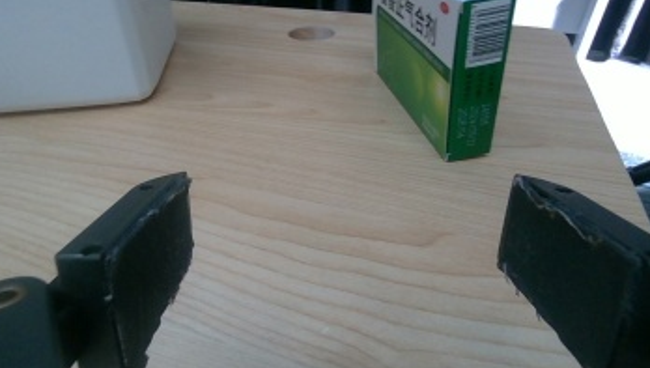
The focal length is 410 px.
Relative to the camera, the green-and-white medicine carton at x=439, y=55 sits at a depth of 9 in.
Relative to the camera, pixel x=479, y=43 sits at a depth of 8 in.
Relative to the camera, pixel x=258, y=226 sits at a depth of 8 in.
Relative to the camera, pixel x=68, y=210 sits at a depth of 8 in.
Relative to the camera, pixel x=546, y=365 sits at a depth of 6 in.
Relative to the camera, pixel x=245, y=40 sits at a depth of 16 in.
Comparing pixel x=286, y=73 and pixel x=550, y=163, the more distant object is pixel x=286, y=73.
